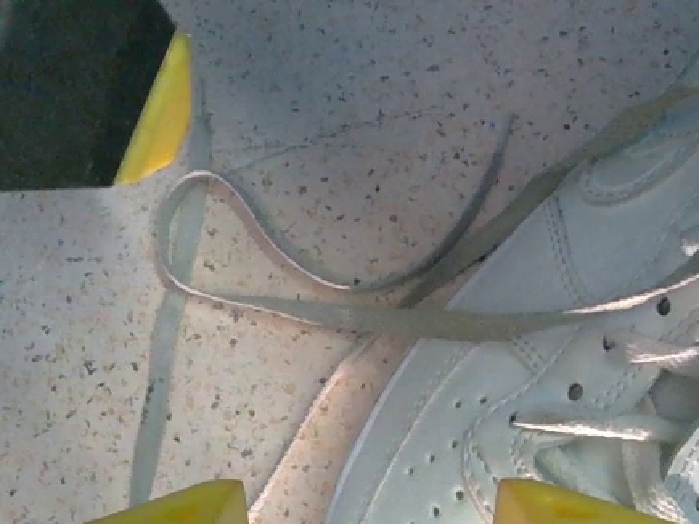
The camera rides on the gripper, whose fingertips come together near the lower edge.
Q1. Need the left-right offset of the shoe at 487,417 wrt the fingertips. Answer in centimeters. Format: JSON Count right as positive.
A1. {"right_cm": 2.7}

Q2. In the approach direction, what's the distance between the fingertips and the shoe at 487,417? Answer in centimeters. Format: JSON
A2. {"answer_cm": 4.6}

